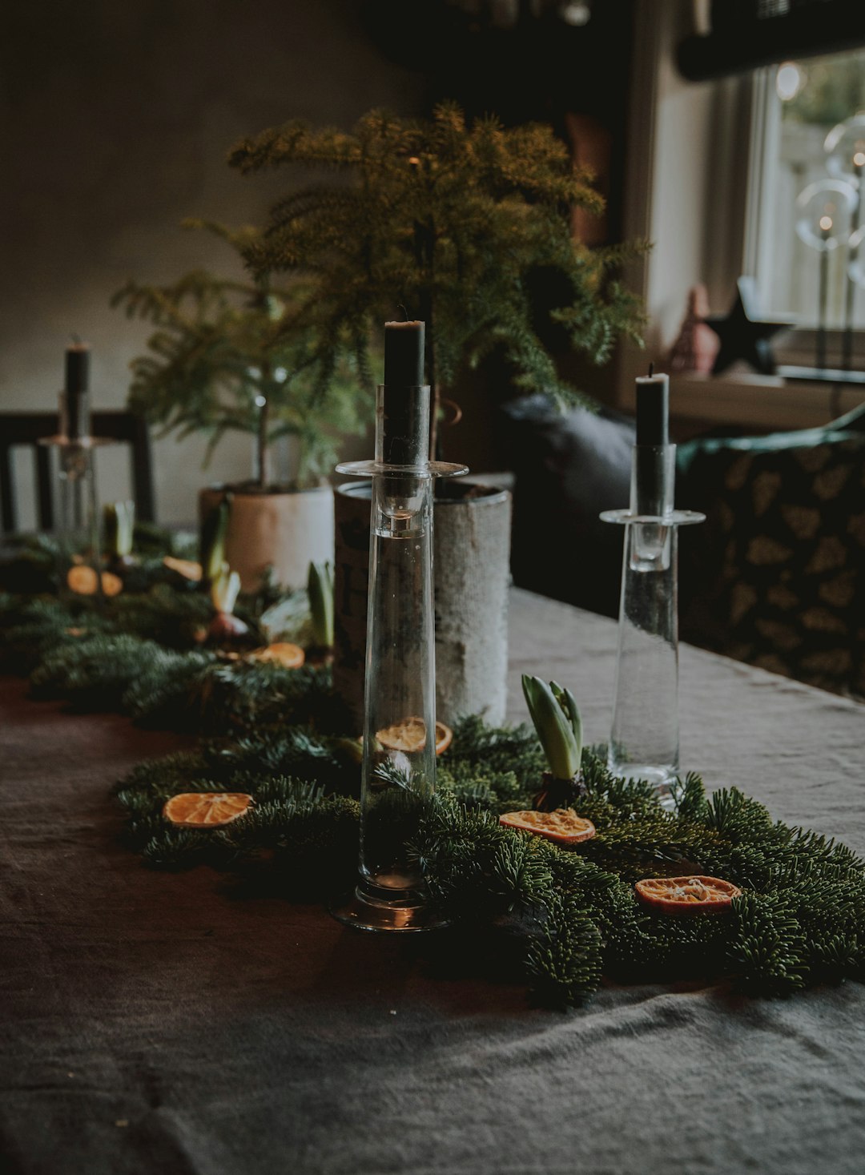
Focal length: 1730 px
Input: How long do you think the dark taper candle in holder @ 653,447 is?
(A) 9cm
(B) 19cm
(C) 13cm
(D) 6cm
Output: A
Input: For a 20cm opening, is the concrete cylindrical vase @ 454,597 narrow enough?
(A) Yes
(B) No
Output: A
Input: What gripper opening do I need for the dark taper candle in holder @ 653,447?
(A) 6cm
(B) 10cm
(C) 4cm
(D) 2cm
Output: D
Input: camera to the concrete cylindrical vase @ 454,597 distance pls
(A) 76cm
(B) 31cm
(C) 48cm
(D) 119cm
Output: D
